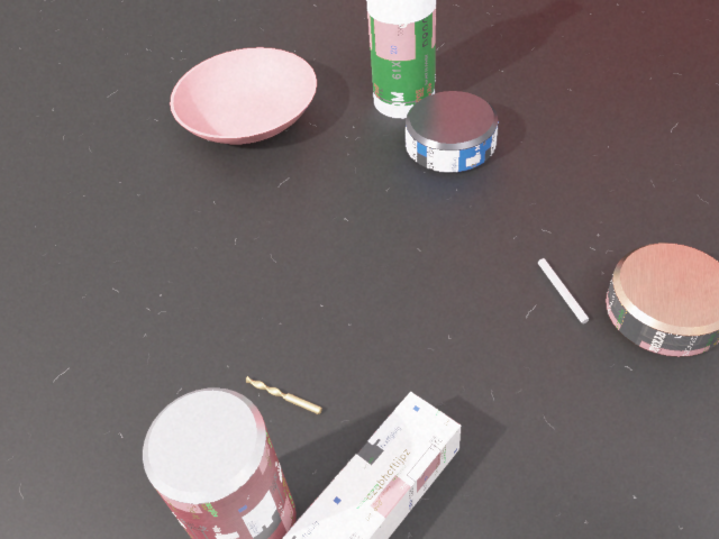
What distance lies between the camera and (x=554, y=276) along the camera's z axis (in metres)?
0.567

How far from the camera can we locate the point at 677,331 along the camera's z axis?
1.625 ft

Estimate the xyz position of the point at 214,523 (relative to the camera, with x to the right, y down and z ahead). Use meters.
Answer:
(-0.077, 0.135, 0.372)

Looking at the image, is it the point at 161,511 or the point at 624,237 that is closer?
the point at 161,511

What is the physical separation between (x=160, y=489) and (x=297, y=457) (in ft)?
0.483

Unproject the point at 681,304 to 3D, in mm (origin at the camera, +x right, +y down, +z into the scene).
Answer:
(226, 25, 506)

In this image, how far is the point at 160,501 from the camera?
0.476 m

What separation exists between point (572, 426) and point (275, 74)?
0.477m

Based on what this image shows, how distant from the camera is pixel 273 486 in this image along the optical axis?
0.393 m

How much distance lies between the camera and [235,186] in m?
0.671

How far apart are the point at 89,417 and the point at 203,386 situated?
8.8 cm

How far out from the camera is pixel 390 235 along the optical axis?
0.617 m

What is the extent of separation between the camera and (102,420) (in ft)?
1.701

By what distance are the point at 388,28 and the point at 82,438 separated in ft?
1.420

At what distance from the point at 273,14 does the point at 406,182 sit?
347 millimetres

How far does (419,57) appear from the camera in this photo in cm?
66.8

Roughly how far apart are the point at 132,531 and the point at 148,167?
368 mm

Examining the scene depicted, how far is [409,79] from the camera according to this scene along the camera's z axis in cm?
68.2

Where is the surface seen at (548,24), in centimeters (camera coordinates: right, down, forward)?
(21.2, -27.6, 80.4)
